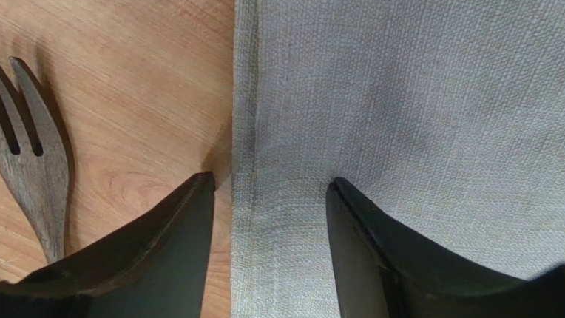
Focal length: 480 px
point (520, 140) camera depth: 13.9 centimeters.
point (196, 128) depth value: 14.0 centimeters.
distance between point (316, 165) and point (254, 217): 2.9 centimeters.
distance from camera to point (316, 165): 14.7 centimeters.
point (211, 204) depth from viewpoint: 13.5 centimeters.
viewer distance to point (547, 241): 16.3 centimeters.
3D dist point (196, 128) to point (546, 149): 10.3 centimeters.
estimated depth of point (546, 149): 14.1 centimeters.
